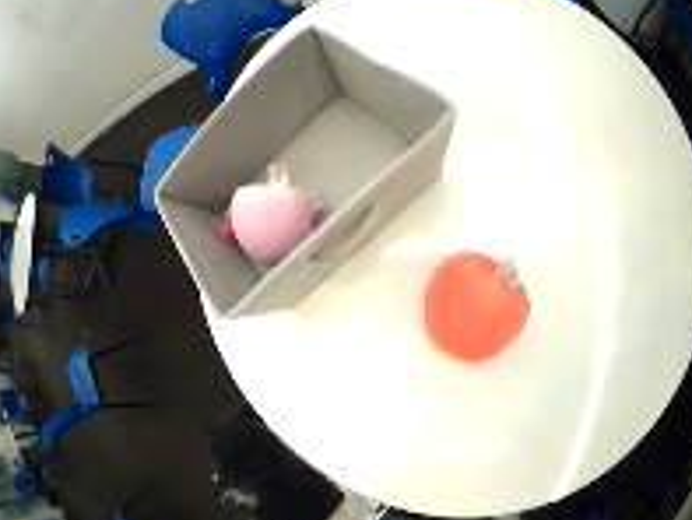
Question: From the viewpoint of this shot, is the point at (328, 93) under 190 millimetres away? Return a boolean.
Answer: false

Question: From the viewpoint of this shot, is the point at (300, 173) under 200 millimetres away? Return a boolean.
Answer: false

Question: From the viewpoint of this shot, is the point at (170, 89) under 4000 millimetres away? Return a boolean.
Answer: true

Question: From the viewpoint of this shot, is the point at (402, 412) under 600 millimetres away? Return a boolean.
Answer: true

Question: From the viewpoint of this shot, is the point at (300, 342) under 900 millimetres away? Return a boolean.
Answer: true

Question: From the viewpoint of this shot, is the point at (353, 300) under 800 millimetres away? Return a boolean.
Answer: true

Question: How much distance separates the camera from the point at (166, 128)? (Unit: mm) Number only.
Answer: 1629

